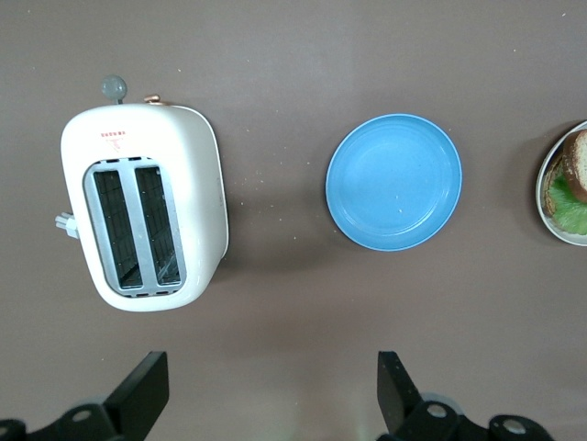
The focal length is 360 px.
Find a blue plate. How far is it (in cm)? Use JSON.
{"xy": [394, 178], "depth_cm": 52.7}
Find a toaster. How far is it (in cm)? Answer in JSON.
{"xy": [148, 220], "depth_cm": 38.2}
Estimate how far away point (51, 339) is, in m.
0.576
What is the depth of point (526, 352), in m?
0.626
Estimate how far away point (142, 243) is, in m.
0.377
